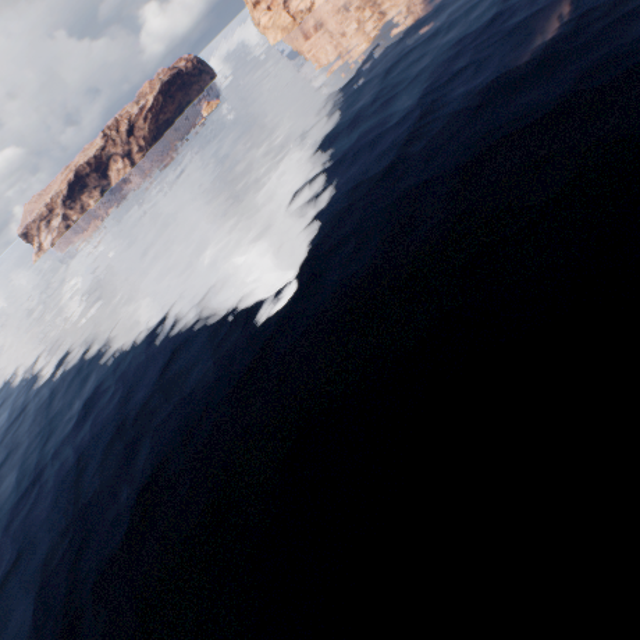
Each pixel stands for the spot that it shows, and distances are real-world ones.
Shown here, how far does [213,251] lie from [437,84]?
92.7 ft

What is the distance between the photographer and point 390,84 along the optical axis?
48.0 meters

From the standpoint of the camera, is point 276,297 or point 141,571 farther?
point 276,297

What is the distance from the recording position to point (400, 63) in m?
50.1

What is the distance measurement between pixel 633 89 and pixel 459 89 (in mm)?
14819

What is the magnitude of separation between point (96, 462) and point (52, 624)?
11.5 metres

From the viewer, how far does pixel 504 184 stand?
2721cm

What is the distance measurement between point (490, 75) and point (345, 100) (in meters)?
21.8

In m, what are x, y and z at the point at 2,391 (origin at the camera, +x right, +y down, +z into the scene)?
(-52.78, 11.77, 69.48)

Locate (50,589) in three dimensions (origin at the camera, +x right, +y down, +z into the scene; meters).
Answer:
(-18.23, 18.01, 29.56)

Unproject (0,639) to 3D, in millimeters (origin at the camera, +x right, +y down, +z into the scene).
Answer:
(-21670, 21456, 29555)

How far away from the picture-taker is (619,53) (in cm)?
2813

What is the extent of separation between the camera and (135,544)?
89.3 feet

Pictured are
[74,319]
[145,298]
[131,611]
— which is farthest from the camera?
[74,319]

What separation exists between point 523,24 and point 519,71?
26.2 feet

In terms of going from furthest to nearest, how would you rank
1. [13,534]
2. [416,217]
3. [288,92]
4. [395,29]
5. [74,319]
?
[288,92] > [74,319] > [395,29] > [13,534] > [416,217]

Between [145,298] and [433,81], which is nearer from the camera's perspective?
[433,81]

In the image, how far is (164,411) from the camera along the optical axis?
34.7 meters

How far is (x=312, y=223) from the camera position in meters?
39.0

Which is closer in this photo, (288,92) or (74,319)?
(74,319)

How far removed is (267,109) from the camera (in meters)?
76.2

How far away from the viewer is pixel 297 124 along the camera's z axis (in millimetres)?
59921

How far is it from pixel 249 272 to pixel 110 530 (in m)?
22.9
